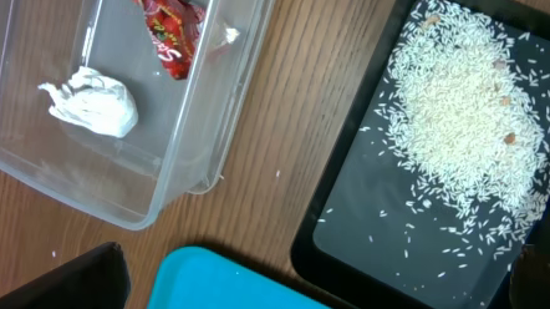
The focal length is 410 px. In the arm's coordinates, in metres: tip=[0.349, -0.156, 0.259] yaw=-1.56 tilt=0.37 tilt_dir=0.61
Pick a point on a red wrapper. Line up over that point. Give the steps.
Red wrapper: pixel (173, 14)
Spot straight below the gripper: (383, 120)
Gap right in the image ≈ -0.176 m
Gap up in the image ≈ 0.091 m
Image right, in the arm's axes = (cos(yaw), sin(yaw)) = (cos(-1.56), sin(-1.56)) = (0.011, -1.000)
Image up, in the arm's axes = (-sin(yaw), cos(yaw)) = (1.000, 0.011)
Move = gap right * image right + gap up * image up = -0.176 * (0.011, -1.000) + 0.091 * (1.000, 0.011) = (0.089, 0.177) m
New position = tip + move = (0.349, -0.156) + (0.089, 0.177) = (0.438, 0.021) m
Distance to move = sqrt(0.089^2 + 0.177^2) = 0.198 m
Lined up before moving (within 0.02 m)? 0.198 >= 0.02, so no
